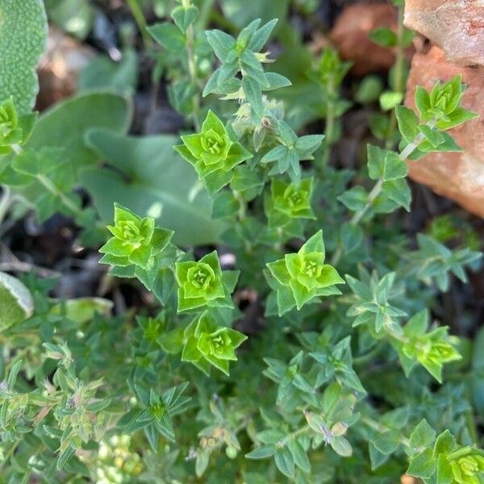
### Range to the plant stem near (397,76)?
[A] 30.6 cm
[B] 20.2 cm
A

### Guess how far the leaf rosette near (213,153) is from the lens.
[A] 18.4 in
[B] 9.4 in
B

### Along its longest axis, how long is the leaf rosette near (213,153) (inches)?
0.7 in

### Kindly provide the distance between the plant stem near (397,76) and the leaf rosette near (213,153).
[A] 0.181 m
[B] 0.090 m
B

